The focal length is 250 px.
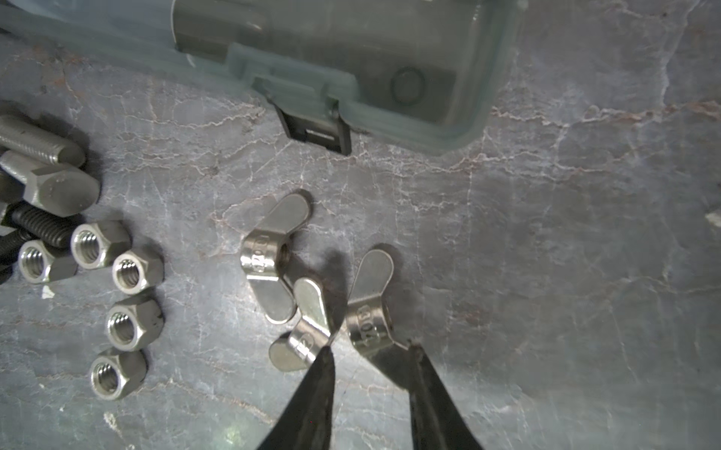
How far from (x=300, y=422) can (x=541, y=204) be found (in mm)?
112

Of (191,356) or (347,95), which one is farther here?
(191,356)

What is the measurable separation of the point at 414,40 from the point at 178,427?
0.227 m

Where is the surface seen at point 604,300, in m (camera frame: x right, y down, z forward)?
(0.096, 0.031, 0.102)

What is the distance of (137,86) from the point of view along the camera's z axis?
13.7 centimetres

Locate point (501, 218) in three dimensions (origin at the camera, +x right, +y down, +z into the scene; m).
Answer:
(0.057, 0.000, 0.107)

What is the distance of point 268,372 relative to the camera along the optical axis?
0.437 feet

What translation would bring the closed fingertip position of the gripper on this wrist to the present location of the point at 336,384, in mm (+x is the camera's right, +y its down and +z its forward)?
(-15, 27, 31)

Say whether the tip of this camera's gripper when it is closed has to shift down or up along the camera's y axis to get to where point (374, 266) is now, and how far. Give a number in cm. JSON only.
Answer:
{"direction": "up", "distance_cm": 3.0}

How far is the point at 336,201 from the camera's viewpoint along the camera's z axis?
0.121 metres

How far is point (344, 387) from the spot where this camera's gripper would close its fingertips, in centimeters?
4.2

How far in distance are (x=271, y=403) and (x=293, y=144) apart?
0.414 feet

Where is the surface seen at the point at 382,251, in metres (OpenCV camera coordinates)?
(0.008, 0.014, 0.117)

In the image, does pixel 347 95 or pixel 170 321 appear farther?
pixel 170 321

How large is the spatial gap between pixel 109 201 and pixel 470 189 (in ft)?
0.641

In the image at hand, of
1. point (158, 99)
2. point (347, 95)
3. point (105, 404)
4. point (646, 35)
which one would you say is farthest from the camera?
point (105, 404)

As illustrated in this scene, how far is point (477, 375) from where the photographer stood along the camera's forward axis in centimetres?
11.3

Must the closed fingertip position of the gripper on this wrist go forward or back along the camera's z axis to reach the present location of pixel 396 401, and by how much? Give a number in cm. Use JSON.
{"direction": "forward", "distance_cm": 2.6}

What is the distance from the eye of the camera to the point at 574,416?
0.350 ft

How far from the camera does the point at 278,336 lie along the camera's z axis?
0.131m

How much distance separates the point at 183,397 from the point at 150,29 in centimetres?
18.7

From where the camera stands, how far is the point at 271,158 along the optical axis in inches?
4.93

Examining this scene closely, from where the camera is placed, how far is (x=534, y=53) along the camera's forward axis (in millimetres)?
101

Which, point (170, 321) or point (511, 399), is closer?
point (511, 399)

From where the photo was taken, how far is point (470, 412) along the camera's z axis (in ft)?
0.376

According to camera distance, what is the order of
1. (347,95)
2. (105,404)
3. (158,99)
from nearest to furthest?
(347,95)
(158,99)
(105,404)

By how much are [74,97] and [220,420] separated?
190 millimetres
